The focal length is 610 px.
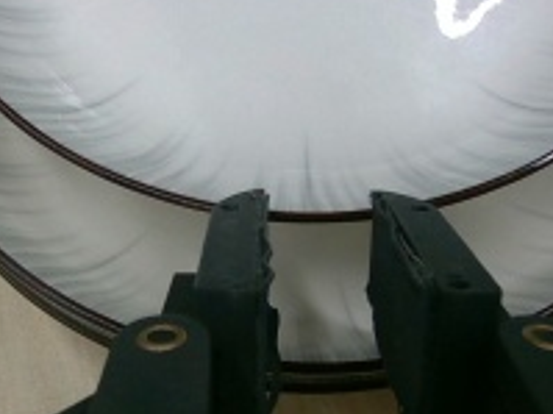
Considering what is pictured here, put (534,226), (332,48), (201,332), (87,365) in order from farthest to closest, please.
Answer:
(332,48), (87,365), (534,226), (201,332)

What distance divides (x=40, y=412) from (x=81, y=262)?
40 mm

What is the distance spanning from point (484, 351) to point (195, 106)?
4.00 inches

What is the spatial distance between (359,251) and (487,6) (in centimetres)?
8.4

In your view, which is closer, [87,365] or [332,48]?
[87,365]

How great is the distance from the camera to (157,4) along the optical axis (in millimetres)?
166

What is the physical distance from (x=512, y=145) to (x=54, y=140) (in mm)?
93

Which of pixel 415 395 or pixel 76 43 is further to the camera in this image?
pixel 76 43

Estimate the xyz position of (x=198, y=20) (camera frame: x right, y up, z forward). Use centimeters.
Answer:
(-2.2, 5.1, 16.5)

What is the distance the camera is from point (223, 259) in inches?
3.10

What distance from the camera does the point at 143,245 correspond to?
0.121 meters

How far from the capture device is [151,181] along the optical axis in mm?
133

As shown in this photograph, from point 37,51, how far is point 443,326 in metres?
0.121

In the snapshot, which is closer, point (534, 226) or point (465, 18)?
point (534, 226)

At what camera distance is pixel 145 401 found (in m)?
0.056

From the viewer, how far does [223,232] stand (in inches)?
3.42

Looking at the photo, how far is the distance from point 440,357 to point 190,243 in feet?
0.202

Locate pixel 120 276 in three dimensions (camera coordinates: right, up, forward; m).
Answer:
(-0.030, -0.013, 0.115)

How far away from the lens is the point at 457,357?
0.072 metres

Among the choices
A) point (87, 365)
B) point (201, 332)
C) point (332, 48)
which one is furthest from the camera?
point (332, 48)

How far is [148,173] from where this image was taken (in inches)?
5.29

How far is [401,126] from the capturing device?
14.5 cm

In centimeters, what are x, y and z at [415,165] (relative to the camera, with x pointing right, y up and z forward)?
(3.1, 0.9, 13.4)
